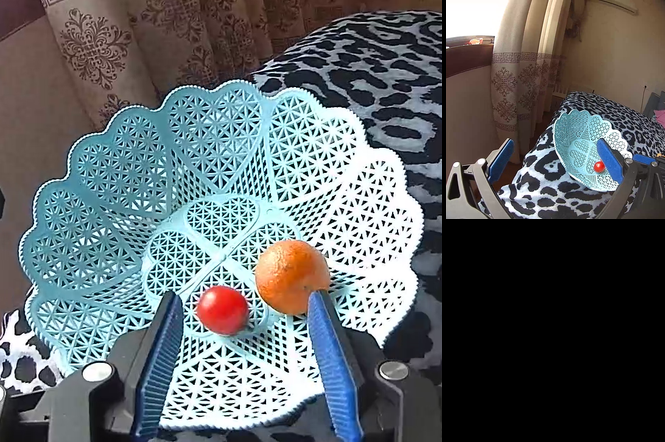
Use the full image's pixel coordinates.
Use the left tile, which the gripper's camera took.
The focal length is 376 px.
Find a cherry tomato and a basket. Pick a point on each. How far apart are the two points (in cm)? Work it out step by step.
Cherry tomato: at (223, 310), depth: about 18.3 cm
Basket: at (103, 216), depth: about 23.5 cm
Difference across the image: about 9.4 cm
Depth difference = 23.5 - 18.3 = 5.2 cm
Straight-line distance = sqrt(difference across the image^2 + depth difference^2) = sqrt(9.4^2 + 5.2^2) = 10.7 cm
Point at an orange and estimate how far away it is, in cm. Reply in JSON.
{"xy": [290, 276], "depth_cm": 18.6}
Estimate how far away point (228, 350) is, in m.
0.194
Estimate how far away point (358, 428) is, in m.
0.064
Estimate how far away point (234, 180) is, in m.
0.264
